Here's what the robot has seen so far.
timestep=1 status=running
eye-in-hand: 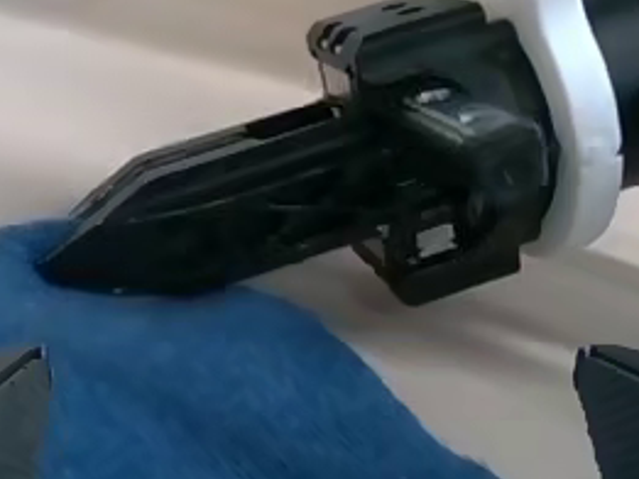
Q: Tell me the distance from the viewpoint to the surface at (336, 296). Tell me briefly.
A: Maybe 22.1 cm.
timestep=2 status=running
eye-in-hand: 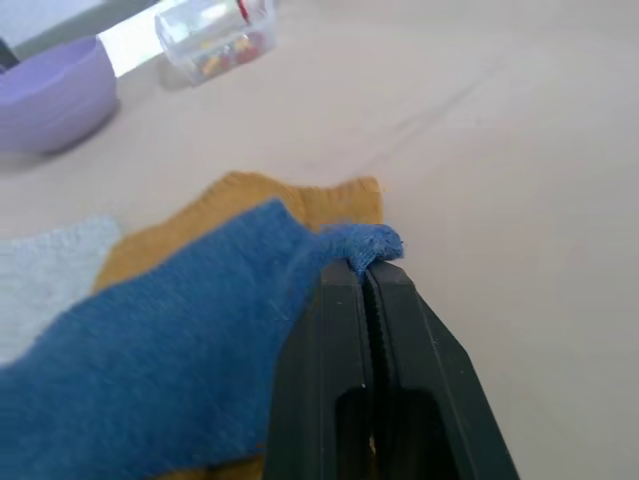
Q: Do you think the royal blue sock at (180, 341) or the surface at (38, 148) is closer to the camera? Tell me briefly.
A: Going with the royal blue sock at (180, 341).
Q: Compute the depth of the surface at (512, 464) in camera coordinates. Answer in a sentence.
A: It's about 5.1 cm away.
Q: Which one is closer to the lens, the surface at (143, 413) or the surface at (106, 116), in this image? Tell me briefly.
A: Should be the surface at (143, 413).
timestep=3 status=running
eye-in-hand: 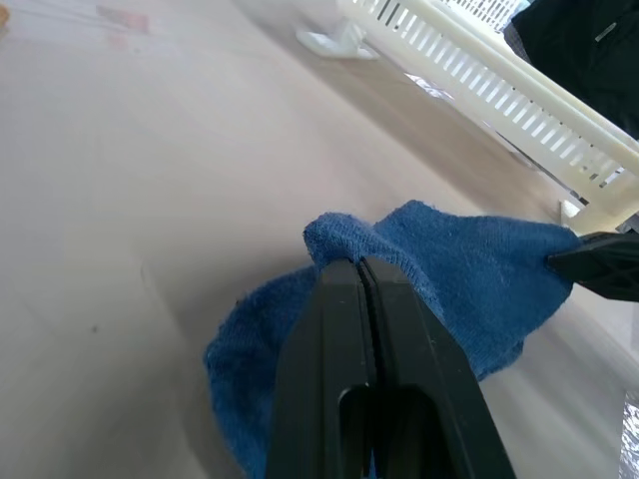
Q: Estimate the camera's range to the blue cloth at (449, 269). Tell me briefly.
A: Depth: 17.1 cm.
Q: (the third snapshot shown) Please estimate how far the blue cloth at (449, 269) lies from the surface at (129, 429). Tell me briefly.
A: Best guess: 13.3 cm.
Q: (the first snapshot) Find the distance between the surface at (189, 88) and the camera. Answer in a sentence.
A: That's 31.6 cm.
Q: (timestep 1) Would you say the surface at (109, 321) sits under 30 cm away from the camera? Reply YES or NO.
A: YES.
